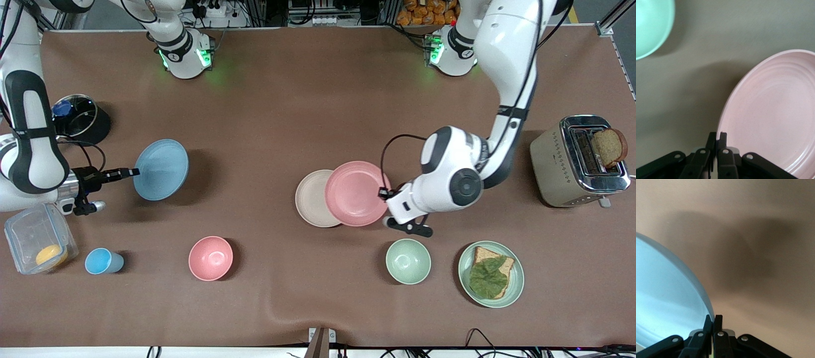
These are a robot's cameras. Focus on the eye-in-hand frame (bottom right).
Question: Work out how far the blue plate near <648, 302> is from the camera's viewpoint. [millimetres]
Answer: 192 mm, roughly.

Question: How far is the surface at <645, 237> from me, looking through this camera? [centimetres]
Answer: Approximately 12.2 cm.

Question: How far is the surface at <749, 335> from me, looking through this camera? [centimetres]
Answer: The camera is 11.1 cm from the surface at <749, 335>.

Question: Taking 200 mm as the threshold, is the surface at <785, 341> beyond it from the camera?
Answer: yes

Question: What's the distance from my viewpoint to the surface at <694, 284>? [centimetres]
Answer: I'd estimate 12.5 cm.

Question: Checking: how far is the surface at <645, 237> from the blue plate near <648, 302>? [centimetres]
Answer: I get 10.6 cm.

